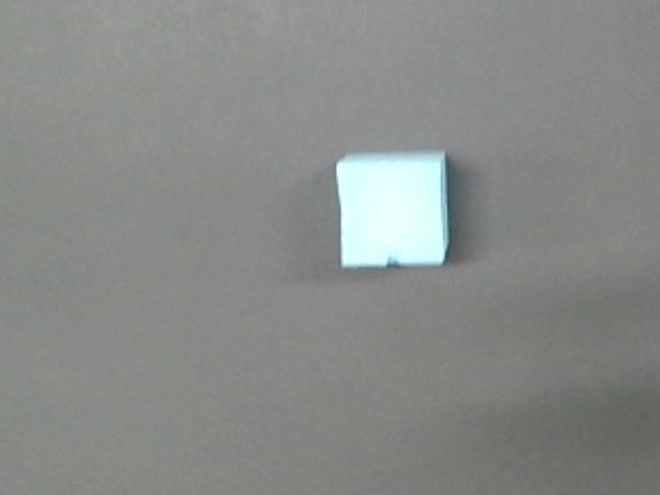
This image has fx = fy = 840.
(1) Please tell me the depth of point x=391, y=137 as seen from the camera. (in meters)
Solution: 0.543 meters.
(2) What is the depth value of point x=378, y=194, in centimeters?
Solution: 49.1 centimeters.
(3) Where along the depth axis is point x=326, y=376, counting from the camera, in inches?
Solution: 22.6 inches.
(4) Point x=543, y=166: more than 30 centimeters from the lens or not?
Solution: Yes.
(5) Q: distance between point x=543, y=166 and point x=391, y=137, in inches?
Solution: 3.9 inches.
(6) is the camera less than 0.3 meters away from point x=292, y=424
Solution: No.
